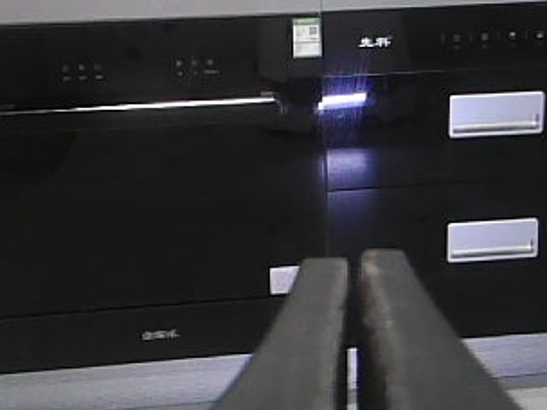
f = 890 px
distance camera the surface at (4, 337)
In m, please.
1.60 m
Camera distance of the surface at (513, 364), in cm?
170 cm
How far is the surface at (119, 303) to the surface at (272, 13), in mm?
567 mm
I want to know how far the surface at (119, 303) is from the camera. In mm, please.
1588 mm
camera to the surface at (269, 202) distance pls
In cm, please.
152 cm
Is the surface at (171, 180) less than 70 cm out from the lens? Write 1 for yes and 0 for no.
0
